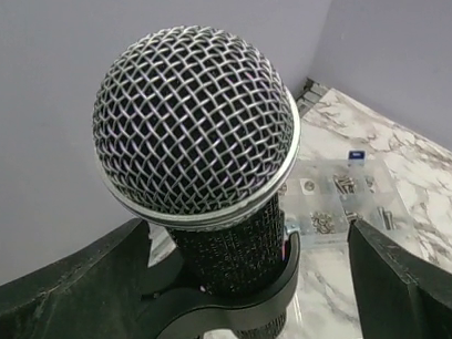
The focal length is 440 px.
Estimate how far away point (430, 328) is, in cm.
7.8
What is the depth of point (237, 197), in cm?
10.2
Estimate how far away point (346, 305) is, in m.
0.549
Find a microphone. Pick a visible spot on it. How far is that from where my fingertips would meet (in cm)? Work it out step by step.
Where the fingertips would meet: pixel (249, 230), depth ≈ 14.9 cm
Microphone: pixel (196, 126), depth ≈ 9.2 cm
Ahead = object depth - fingertip depth = 9.2 - 14.9 = -5.7 cm
Right of the fingertips ≈ -0.9 cm
Down from the fingertips ≈ -2.9 cm
Straight-line distance = sqrt(ahead^2 + right^2 + down^2) = sqrt((-5.7)^2 + (-0.9)^2 + (-2.9)^2) = 6.5 cm
